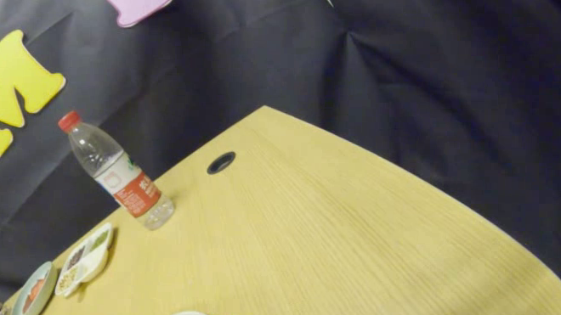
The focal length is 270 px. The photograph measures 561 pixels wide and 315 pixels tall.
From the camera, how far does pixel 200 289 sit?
227mm

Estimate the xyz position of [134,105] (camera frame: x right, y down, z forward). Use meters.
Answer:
(-0.368, -0.170, 0.632)

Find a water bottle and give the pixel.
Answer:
(117,171)

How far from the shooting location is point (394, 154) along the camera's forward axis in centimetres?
88.9

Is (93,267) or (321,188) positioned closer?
(321,188)

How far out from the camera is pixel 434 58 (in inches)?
20.13

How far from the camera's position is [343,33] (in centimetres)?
71.4

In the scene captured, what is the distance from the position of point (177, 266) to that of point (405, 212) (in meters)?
0.252

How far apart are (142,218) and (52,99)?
525 mm

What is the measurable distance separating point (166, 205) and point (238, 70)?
1.591 feet

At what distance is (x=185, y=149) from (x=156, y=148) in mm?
80

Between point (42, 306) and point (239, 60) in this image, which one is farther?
point (239, 60)

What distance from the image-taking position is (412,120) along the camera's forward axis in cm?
72.3

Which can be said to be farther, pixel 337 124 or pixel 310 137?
pixel 337 124

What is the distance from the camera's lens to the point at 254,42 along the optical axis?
0.688m

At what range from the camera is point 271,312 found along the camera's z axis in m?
0.174

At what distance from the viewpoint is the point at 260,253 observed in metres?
0.243

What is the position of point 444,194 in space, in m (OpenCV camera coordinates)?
(0.143, 0.029, 0.204)
